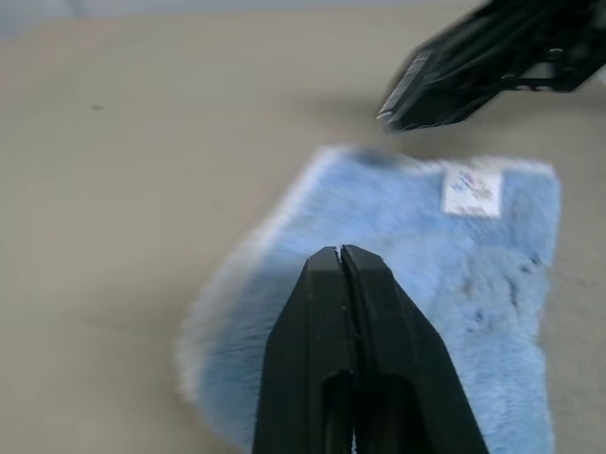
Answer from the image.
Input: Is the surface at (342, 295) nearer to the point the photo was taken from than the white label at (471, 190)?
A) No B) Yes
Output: B) Yes
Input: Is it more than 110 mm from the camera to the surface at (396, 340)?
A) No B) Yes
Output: A) No
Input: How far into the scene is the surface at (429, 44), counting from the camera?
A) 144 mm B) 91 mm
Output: A) 144 mm
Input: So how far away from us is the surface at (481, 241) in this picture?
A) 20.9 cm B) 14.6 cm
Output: B) 14.6 cm
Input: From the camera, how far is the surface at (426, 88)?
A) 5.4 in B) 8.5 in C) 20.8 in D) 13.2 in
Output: A) 5.4 in
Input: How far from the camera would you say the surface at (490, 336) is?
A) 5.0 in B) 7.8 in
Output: A) 5.0 in
